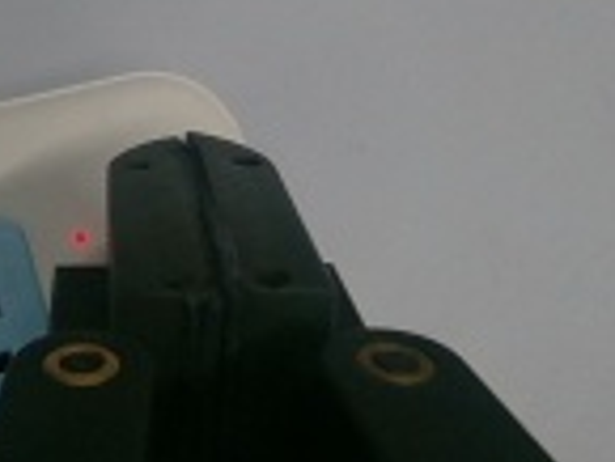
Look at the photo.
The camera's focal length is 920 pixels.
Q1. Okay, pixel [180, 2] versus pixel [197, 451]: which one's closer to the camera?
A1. pixel [197, 451]

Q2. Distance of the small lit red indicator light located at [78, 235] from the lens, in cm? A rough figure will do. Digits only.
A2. 11

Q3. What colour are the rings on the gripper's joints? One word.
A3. Gold

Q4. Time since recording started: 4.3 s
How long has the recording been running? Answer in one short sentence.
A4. The recording has been running for 4.3 s.

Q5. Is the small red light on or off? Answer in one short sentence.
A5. The small red light is on.

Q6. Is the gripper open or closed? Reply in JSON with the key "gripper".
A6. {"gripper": "closed"}

